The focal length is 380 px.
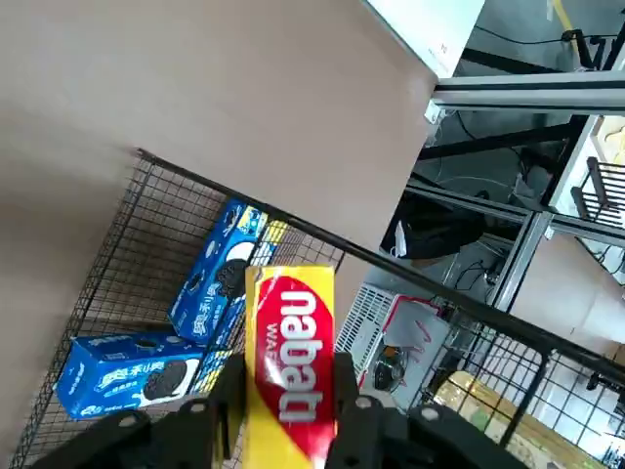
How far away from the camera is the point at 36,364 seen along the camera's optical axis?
1.343 ft

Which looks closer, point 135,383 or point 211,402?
point 211,402

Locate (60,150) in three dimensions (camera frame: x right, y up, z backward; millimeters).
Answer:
(-246, 83, -364)

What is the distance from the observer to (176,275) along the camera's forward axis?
1.533ft

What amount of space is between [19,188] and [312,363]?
0.36 m

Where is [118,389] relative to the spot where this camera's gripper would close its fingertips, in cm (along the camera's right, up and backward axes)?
(-17.9, -9.2, -20.5)

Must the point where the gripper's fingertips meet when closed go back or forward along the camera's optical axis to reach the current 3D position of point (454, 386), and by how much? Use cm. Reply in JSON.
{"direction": "forward", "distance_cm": 3.8}

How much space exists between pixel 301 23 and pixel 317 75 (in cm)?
6.5

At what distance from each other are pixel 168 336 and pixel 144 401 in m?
0.07

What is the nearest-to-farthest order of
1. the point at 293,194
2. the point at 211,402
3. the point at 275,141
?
the point at 211,402 < the point at 275,141 < the point at 293,194

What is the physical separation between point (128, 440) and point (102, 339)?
326 millimetres

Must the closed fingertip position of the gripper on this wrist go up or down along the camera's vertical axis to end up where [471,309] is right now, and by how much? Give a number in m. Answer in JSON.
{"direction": "up", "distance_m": 0.022}

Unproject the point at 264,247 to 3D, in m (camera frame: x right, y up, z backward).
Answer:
(-0.059, -0.014, -0.452)

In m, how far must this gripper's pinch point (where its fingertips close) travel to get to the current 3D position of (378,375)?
1.53

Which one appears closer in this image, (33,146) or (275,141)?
(33,146)

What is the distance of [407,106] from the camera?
0.61 metres

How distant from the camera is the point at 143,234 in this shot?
43.1 cm

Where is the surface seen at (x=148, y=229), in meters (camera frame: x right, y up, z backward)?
(-0.190, 0.008, -0.433)

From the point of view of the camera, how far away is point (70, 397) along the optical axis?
13.47 inches

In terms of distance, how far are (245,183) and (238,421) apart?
388 mm

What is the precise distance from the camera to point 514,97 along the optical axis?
0.52 meters

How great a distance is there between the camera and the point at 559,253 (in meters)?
1.21

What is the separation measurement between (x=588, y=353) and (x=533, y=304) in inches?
47.81

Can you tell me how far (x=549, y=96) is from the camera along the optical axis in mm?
487

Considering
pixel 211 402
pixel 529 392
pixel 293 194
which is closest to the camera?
pixel 211 402

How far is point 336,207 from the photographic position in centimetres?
58.8

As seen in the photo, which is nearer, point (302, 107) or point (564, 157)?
point (302, 107)
